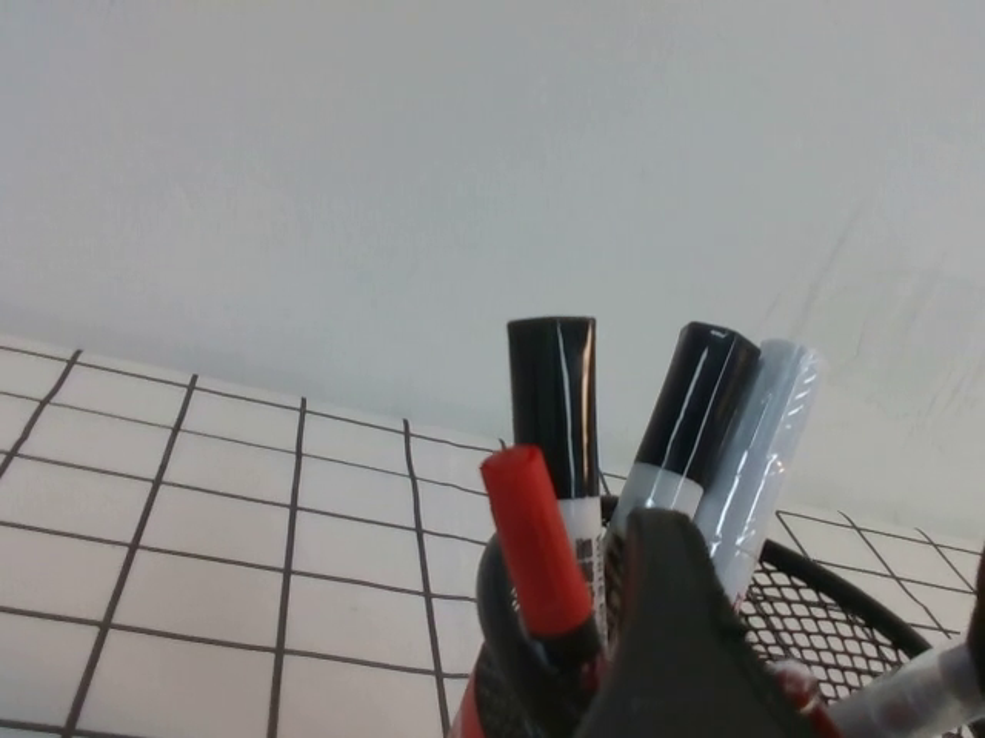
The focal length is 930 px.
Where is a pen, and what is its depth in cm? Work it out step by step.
Pixel: (741, 498)
Edges: (722, 458), (784, 480)
Size in the image = √((784 - 722)² + (480 - 458)²) = 66 px
True size ≈ 1.3 cm
Distance from the camera = focal length × true size / size in the image = 930 × 1.3 / 66 = 18.3 cm
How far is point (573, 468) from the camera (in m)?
0.160
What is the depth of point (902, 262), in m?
0.454
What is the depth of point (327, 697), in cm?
26.7
